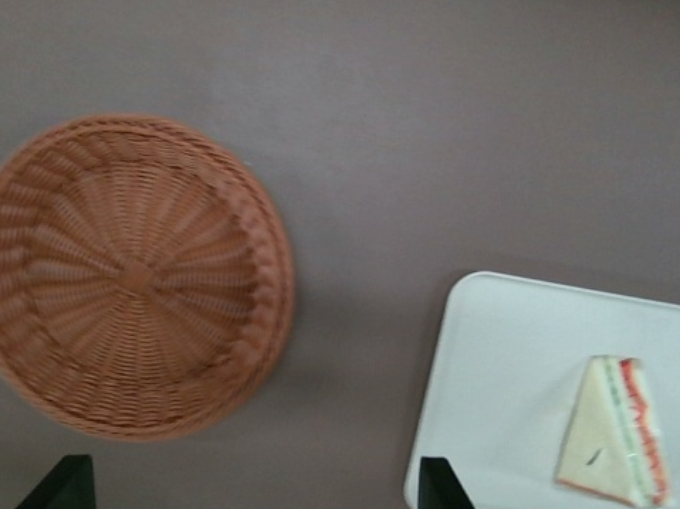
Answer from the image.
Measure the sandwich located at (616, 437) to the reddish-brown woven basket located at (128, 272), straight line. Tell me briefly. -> The distance is about 490 millimeters.
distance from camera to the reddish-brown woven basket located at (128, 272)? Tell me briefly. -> Roughly 506 millimeters.
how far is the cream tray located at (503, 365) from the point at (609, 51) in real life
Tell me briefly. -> I get 311 millimeters.
